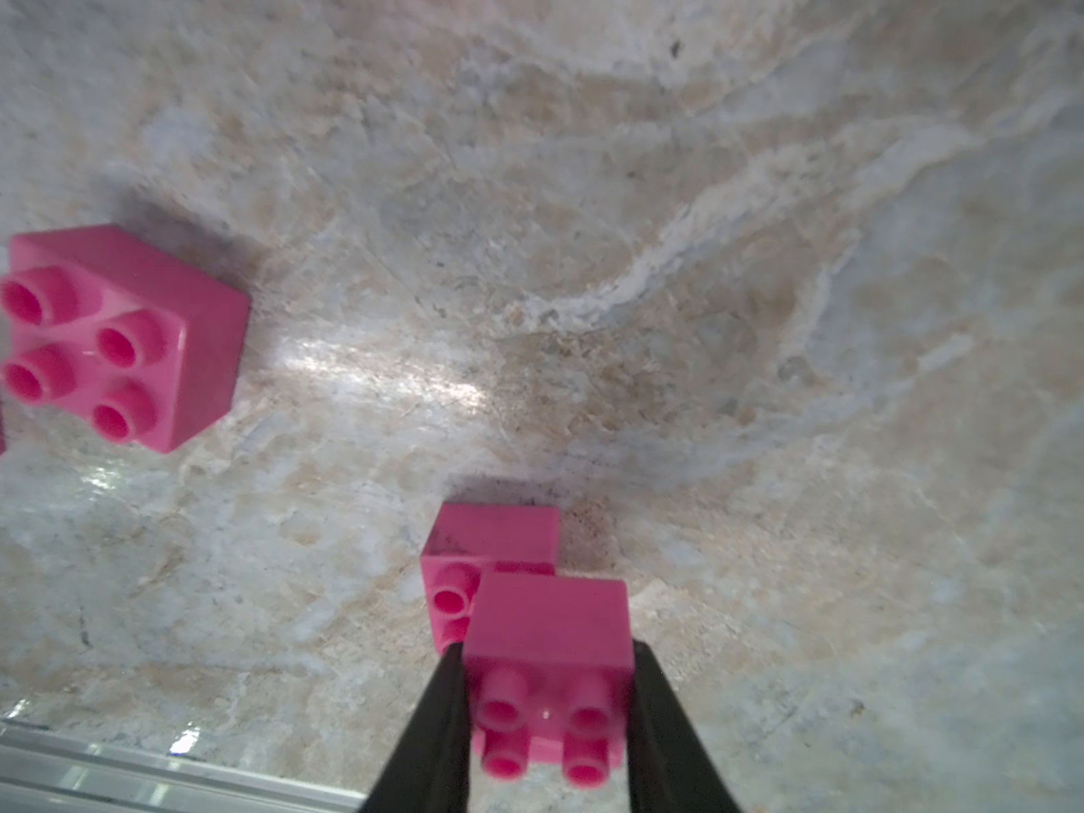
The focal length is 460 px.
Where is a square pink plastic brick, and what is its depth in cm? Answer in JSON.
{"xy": [124, 326], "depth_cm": 8.1}
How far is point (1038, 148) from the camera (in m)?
0.08
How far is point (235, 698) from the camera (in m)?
0.16
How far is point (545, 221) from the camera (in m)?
0.09
